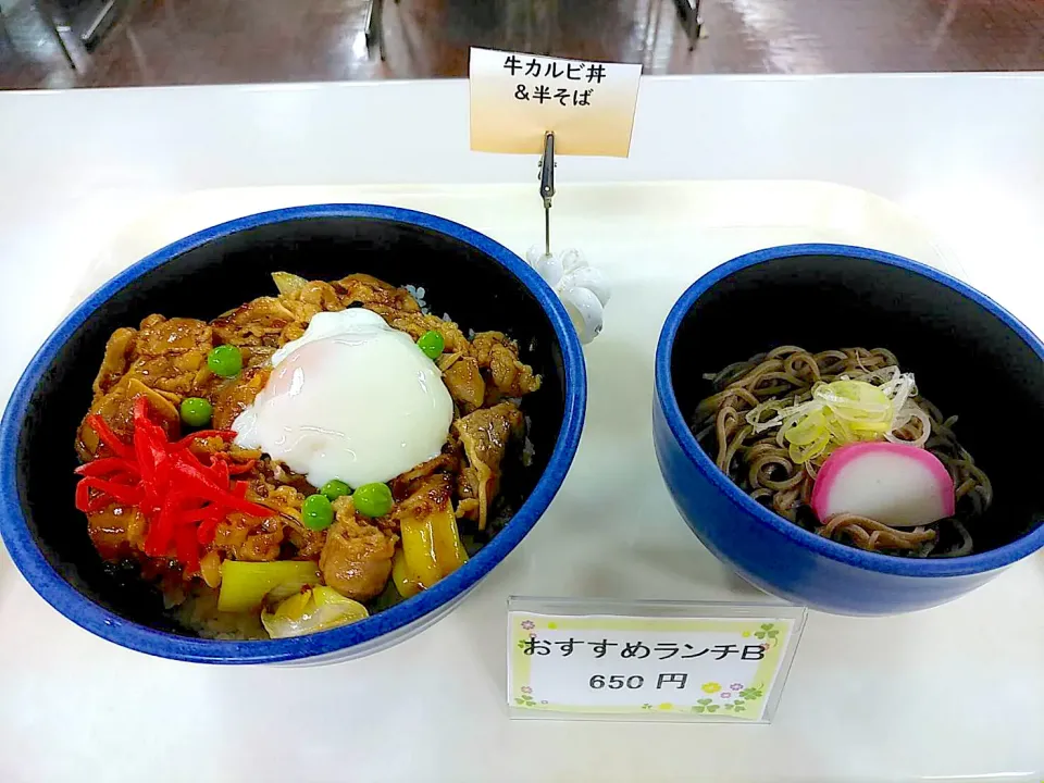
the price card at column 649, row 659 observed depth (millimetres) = 357
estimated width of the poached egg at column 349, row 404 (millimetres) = 70
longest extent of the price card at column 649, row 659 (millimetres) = 83
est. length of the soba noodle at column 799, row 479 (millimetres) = 100
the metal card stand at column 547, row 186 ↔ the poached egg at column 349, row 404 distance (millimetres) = 107
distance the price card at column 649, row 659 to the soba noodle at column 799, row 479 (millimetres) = 81
